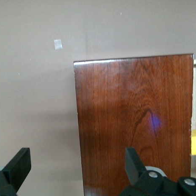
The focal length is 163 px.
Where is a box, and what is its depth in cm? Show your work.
Position in the image: (135, 120)
Opposite edges: (78, 129), (191, 122)
Size in pixels = sqrt((191 - 78)^2 + (129 - 122)^2) = 113 px
Real size: about 25.2 cm
Depth = focal length * real size / size in pixels = 163 * 25.2 / 113 = 36.4 cm
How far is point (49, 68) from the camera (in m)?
0.546
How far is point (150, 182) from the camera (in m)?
0.098
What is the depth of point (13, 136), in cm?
58.4
